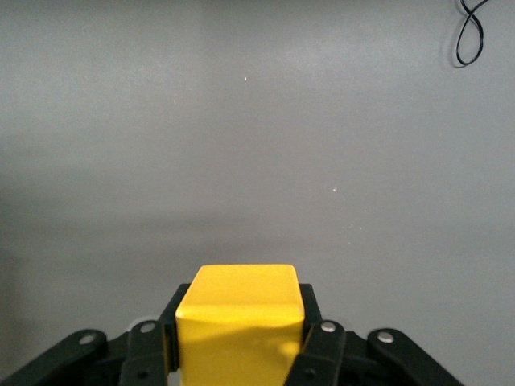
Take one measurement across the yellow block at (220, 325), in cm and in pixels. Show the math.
Real size: about 4.8 cm
Opposite edges: (176, 325), (303, 325)
Size in pixels = 303 - 176 = 127 px
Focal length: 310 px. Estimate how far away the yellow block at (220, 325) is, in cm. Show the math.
Distance = focal length * real size / size in pixels = 310 * 4.8 / 127 = 11.7 cm
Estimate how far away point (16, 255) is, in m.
0.58
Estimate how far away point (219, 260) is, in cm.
57.0
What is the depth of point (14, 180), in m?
0.55
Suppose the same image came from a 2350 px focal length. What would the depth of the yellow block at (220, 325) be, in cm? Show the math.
Distance = focal length * real size / size in pixels = 2350 * 4.8 / 127 = 88.8 cm
